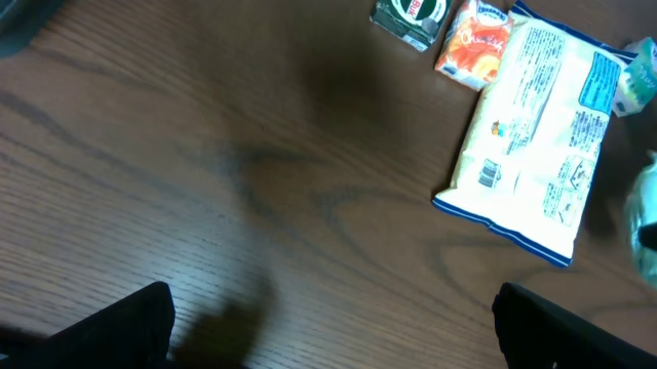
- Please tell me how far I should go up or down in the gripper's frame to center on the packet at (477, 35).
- 62 mm up
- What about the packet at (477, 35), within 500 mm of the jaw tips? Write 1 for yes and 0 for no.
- 1
